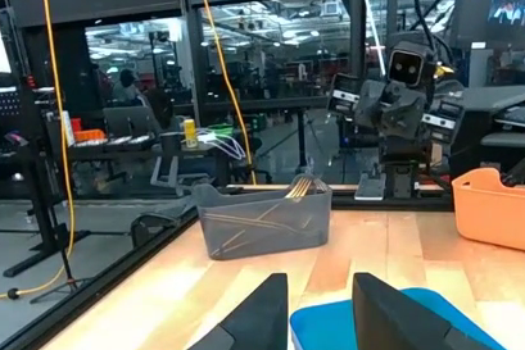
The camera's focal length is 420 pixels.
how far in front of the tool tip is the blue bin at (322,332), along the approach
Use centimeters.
18.5

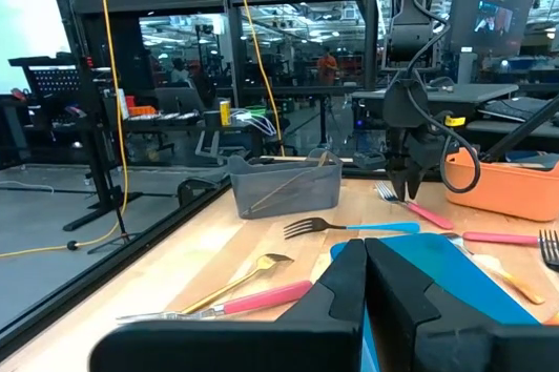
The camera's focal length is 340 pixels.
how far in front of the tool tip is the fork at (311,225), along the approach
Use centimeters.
38.1

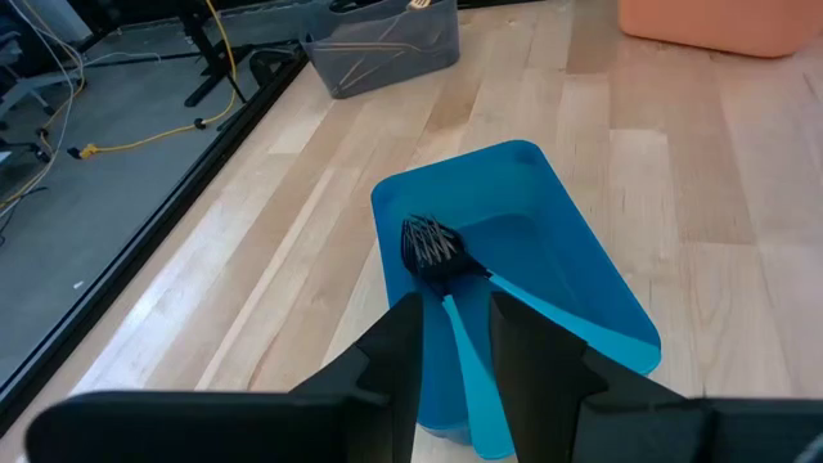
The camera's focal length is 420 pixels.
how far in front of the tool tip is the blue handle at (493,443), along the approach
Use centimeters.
4.8

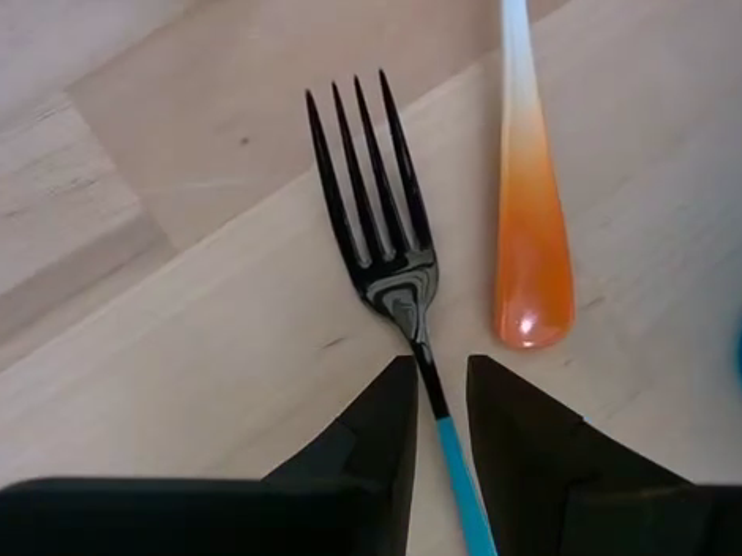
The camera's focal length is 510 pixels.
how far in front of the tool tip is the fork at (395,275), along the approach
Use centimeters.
2.2

